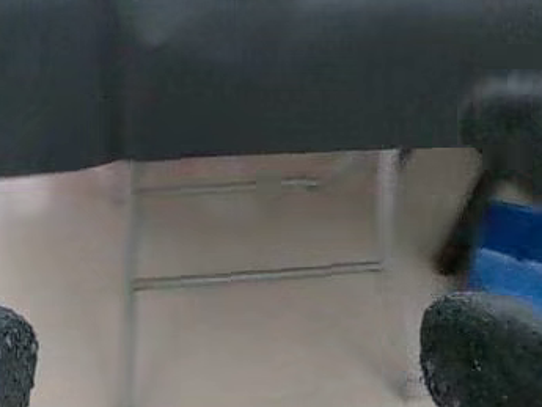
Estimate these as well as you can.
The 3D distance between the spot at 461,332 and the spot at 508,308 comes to 0.7 cm.
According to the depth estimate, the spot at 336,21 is 34.4 cm from the camera.
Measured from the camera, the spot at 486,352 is 8.7 cm away.
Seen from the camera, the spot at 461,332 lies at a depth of 9.2 cm.
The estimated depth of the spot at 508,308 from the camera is 9.0 cm.
